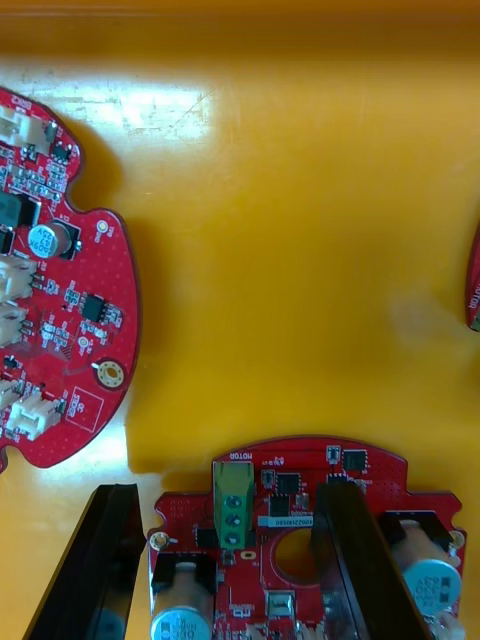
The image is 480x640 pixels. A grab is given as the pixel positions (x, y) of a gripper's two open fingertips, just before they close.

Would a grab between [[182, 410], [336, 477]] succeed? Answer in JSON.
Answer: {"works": false, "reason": "slips"}

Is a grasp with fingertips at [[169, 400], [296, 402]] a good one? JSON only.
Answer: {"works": false, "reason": "misses"}

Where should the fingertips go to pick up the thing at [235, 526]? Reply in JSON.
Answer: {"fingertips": [[176, 487], [292, 487]]}

